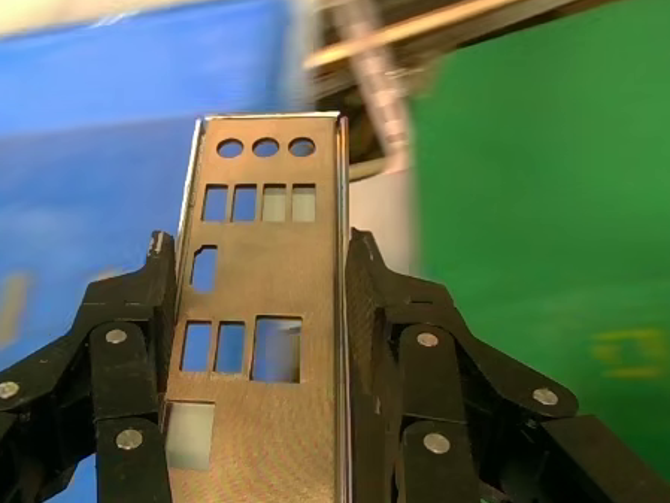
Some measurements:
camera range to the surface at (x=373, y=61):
28 inches.
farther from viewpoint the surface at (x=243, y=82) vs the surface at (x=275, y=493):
The surface at (x=243, y=82).
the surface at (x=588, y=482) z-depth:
4 inches.
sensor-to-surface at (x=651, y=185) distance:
23 inches.
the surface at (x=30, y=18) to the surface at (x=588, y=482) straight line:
23 inches.
